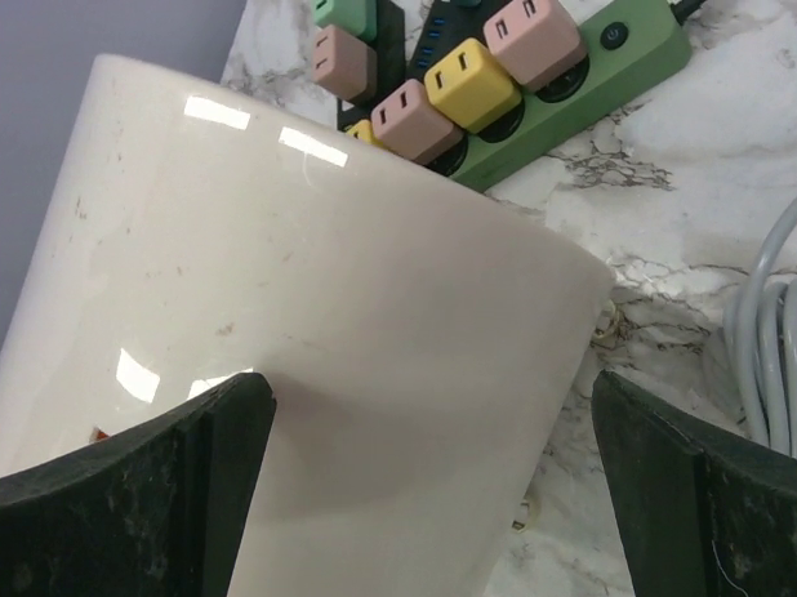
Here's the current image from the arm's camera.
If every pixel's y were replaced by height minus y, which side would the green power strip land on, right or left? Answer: right
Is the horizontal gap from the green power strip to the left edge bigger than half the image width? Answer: yes
